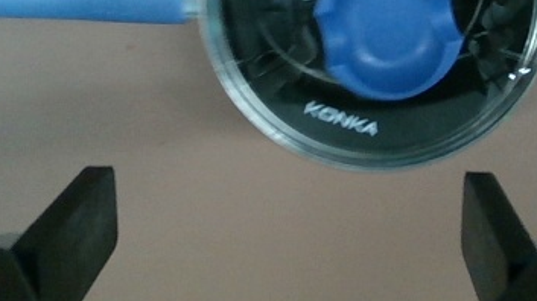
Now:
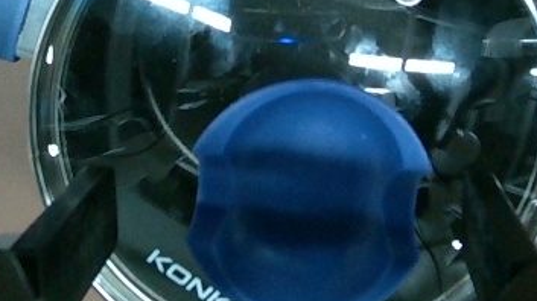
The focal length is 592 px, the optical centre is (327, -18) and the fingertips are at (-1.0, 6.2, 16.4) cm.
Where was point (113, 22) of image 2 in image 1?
out of view
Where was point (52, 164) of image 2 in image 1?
[233, 70]
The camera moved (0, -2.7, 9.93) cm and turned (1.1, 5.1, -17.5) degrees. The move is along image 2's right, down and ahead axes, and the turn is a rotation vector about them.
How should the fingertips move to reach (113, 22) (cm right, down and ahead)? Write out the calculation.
Match in image 1: out of view, so can't triangulate
Depth: about 18.4 cm
Right of the camera = (x - centre x) * depth / focal length = (113 - 327) * 18.4 / 592 = -6.7 cm
Down from the camera = (y - centre y) * depth / focal length = (22 - (-18)) * 18.4 / 592 = 1.2 cm
Offset = (right, down, depth) - fingertips = (-6.7, 1.2, 18.4) - (-1.0, 6.2, 16.4) = (-5.7, -5.0, 2.0) cm
Would closing now pinch that exact spot? no
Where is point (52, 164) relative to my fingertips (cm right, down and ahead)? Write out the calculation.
Match in image 1: (233, 70)
Lens distortion: small
With the camera's turn undone = (233, 70) rotated by (-1.1, -5.1, 17.5) degrees = (154, 42)
Shift in y = 42 - 164 = -122 px
Pixels from centre = 42 - (-18) = 60 px
Depth = (focal length * move down - pixels from centre * move ahead) / shift = (592 * (-2.7) - 60 * 9.93) / (-122) = (-1598.4 - 595.8) / (-122) = -2194.2 / (-122) = 18.0 cm
Right of the camera = (x - centre x) * depth / focal length = (52 - 327) * 18.0 / 592 = -8.4 cm
Down from the camera = (y - centre y) * depth / focal length = (164 - (-18)) * 18.0 / 592 = 5.5 cm
Offset = (right, down, depth) - fingertips = (-8.4, 5.5, 18.0) - (-1.0, 6.2, 16.4) = (-7.4, -0.7, 1.6) cm
Would closing now pinch that exact spot? no
